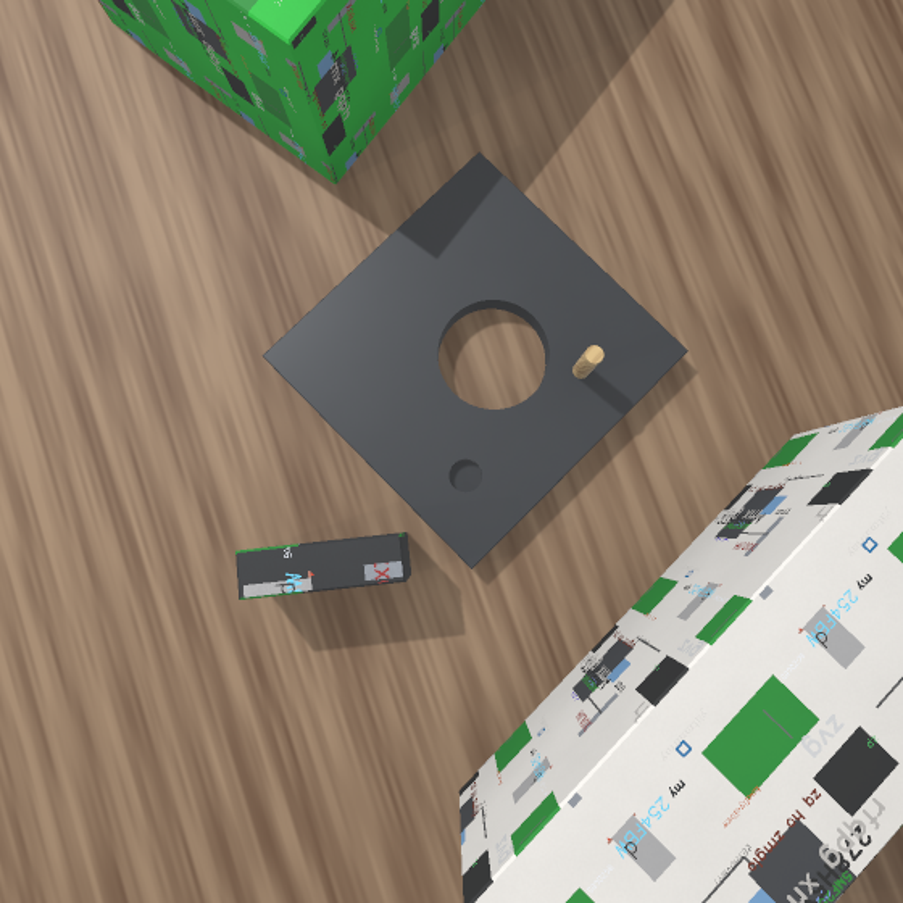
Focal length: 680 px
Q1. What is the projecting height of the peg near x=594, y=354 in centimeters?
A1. 3 centimetres

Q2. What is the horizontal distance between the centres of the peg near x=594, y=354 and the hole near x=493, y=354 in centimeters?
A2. 4 centimetres

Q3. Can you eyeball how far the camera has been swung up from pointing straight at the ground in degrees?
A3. 6°

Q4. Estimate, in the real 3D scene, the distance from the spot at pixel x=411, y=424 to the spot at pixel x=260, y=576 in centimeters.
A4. 8 centimetres

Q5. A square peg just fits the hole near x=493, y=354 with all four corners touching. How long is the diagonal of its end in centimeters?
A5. 5 centimetres

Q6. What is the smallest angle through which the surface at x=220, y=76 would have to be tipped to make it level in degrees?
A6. 90°

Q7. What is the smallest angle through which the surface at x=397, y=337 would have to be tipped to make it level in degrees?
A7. 0°

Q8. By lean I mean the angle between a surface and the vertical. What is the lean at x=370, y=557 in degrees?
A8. 90°

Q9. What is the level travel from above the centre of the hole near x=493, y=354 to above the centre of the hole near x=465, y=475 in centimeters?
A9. 5 centimetres

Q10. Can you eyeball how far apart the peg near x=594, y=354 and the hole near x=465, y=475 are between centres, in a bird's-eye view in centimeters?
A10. 6 centimetres

